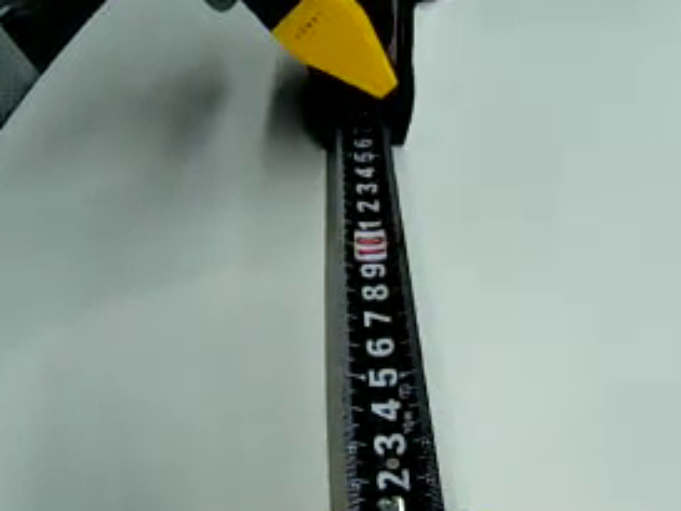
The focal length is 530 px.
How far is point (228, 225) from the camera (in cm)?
20.1
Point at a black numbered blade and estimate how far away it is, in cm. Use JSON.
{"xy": [390, 459], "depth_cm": 12.2}
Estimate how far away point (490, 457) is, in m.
0.146
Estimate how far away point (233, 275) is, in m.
0.185
